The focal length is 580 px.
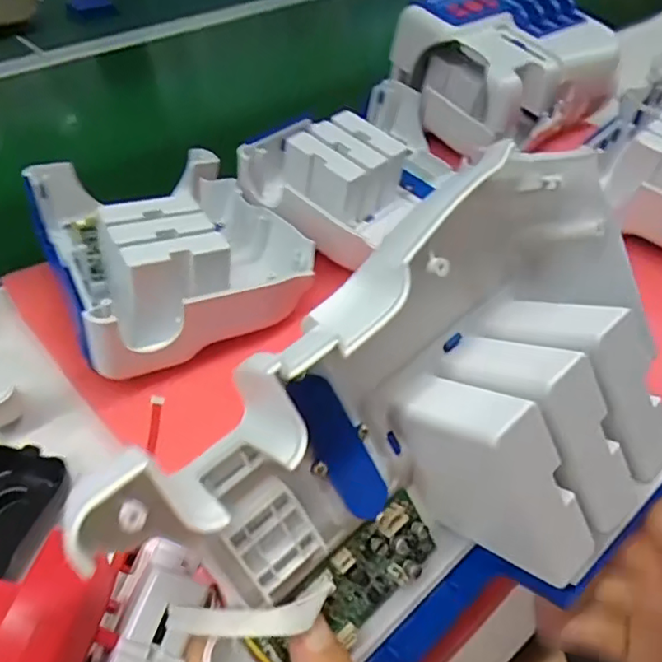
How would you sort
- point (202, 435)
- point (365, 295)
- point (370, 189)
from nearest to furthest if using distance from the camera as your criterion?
point (365, 295), point (202, 435), point (370, 189)

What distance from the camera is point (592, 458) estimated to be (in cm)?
17.4

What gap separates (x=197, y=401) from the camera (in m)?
0.35

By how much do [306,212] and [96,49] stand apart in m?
0.58

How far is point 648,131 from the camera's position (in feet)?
1.33

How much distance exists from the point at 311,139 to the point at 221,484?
0.29 metres

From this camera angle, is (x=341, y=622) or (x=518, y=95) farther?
(x=518, y=95)

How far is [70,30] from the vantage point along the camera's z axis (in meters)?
0.85

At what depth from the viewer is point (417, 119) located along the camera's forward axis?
1.658 ft

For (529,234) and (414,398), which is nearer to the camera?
(414,398)

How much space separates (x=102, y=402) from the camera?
32.2 cm

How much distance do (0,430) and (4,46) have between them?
0.71 metres

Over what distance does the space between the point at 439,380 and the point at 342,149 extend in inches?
9.93

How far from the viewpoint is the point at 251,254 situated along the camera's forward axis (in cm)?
40.1

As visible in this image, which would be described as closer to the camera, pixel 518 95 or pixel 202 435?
pixel 202 435

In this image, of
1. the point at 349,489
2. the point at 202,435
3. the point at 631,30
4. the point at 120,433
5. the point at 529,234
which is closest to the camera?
the point at 349,489

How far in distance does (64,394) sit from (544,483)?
0.28 metres

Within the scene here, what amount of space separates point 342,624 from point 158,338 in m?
0.20

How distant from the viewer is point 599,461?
0.18 metres

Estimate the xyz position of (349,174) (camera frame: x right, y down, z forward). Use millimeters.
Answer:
(12, -104, 381)

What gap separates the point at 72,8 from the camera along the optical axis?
83.6 cm

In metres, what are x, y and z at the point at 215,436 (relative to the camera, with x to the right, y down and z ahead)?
(-0.074, 0.068, 0.368)

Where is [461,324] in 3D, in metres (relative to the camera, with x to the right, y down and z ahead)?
(0.047, -0.002, 0.209)
